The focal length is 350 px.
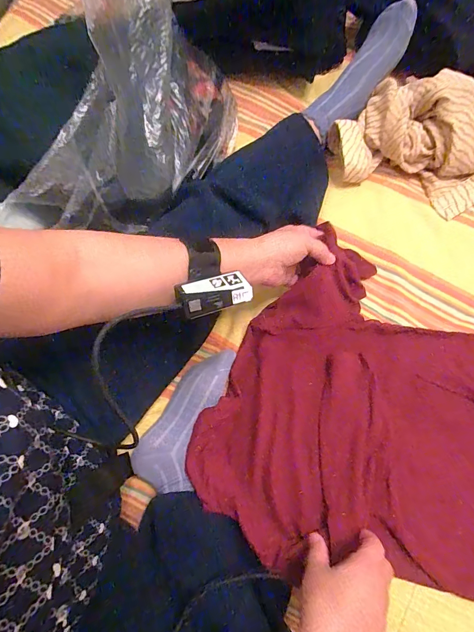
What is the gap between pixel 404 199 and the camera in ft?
1.817

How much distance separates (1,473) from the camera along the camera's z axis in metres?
0.207

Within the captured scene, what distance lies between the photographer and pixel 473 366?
1.528 ft

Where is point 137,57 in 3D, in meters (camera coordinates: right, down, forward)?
(-0.110, -0.290, 0.408)

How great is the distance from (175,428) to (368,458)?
0.253m

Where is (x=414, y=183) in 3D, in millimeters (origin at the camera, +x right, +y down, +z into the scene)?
(285, -211, 556)

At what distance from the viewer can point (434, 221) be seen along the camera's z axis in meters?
0.537

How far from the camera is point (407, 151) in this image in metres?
0.528

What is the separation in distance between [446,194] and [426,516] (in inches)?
18.14

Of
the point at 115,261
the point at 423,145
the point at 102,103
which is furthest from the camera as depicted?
the point at 423,145

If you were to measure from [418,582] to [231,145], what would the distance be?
2.152ft

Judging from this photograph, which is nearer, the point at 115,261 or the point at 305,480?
the point at 115,261

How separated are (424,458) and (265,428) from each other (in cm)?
20.3

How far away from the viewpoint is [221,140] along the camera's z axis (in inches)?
21.73

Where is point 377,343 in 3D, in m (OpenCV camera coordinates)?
(0.195, 0.039, 0.478)

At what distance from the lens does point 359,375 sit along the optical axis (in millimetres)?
470

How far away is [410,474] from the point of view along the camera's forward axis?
1.395 feet

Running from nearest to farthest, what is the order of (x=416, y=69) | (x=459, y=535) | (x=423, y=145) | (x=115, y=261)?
1. (x=115, y=261)
2. (x=459, y=535)
3. (x=423, y=145)
4. (x=416, y=69)

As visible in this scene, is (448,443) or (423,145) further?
(423,145)

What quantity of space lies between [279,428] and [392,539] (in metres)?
0.181

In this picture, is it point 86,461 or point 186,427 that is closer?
point 86,461

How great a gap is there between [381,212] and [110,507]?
542 mm

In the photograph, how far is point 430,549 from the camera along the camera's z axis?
40.1cm
